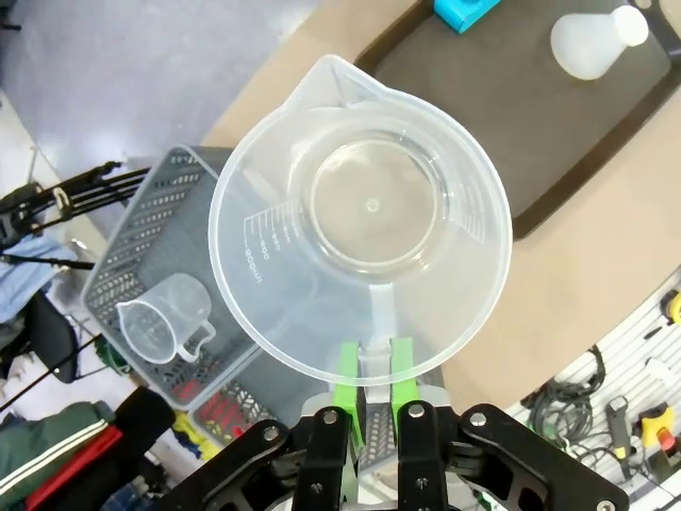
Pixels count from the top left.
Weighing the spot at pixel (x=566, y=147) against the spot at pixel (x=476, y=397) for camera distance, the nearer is the spot at pixel (x=566, y=147).
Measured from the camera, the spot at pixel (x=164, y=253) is 1.8 feet away.
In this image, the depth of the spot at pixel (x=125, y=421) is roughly 4.1 feet.
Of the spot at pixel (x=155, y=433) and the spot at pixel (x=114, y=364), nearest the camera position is the spot at pixel (x=155, y=433).
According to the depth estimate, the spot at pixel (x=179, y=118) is 4.6 feet from the camera.
